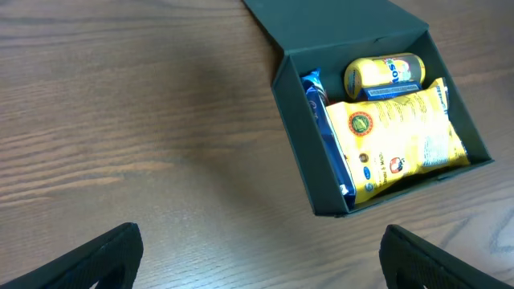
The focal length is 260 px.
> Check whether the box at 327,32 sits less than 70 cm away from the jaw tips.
Yep
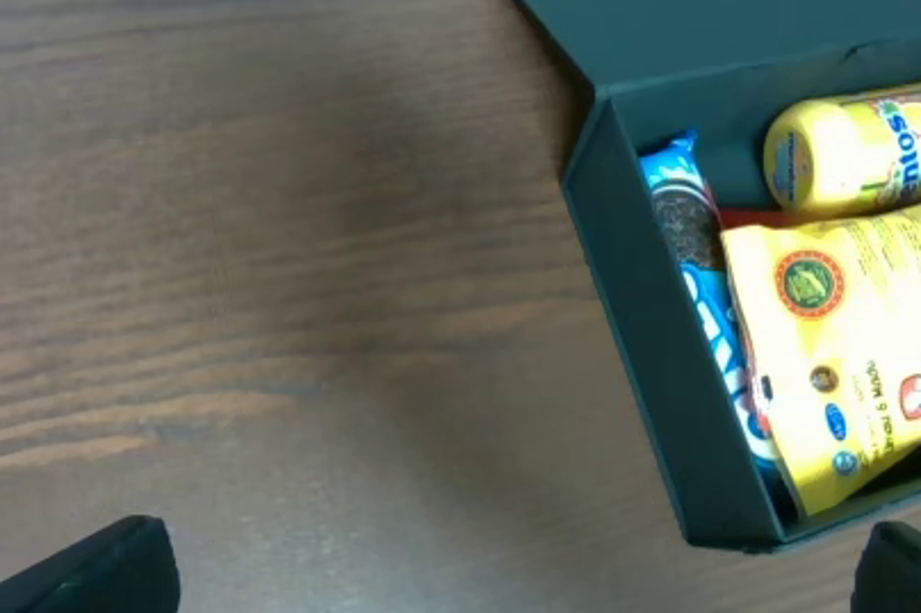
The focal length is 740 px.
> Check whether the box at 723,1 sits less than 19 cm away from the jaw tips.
Nope
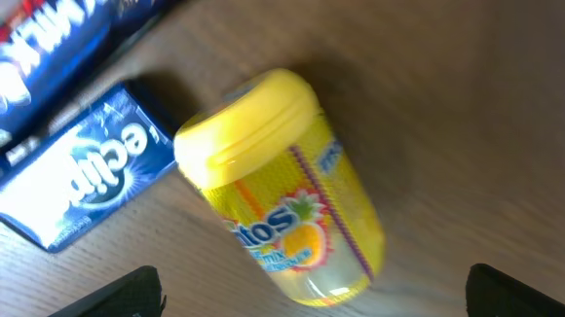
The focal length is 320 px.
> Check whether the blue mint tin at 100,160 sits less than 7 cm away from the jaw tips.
Nope
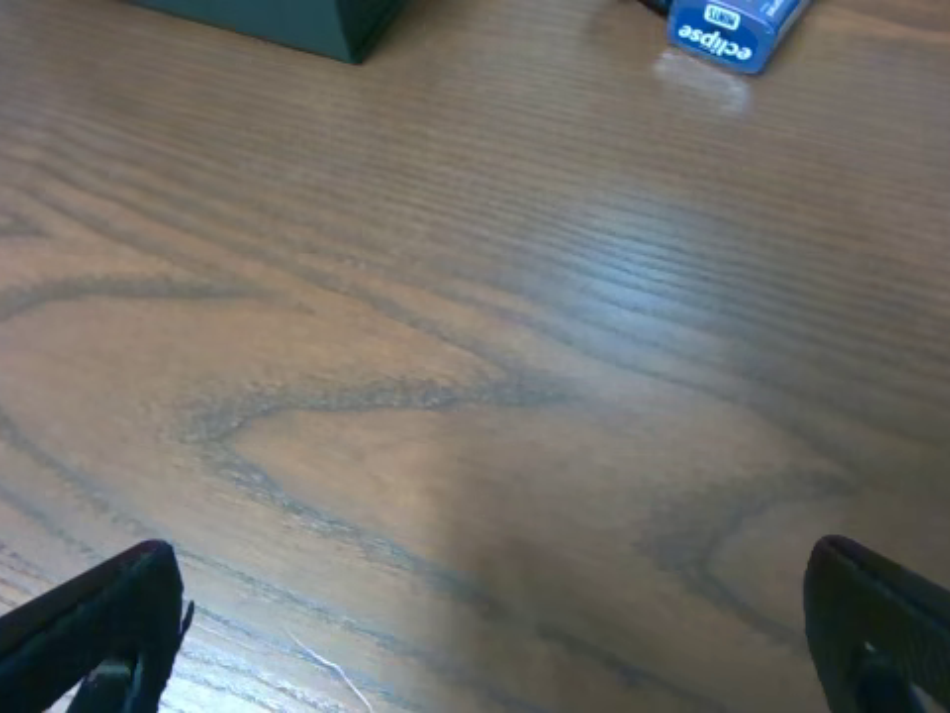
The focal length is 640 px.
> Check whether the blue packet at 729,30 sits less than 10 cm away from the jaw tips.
Nope
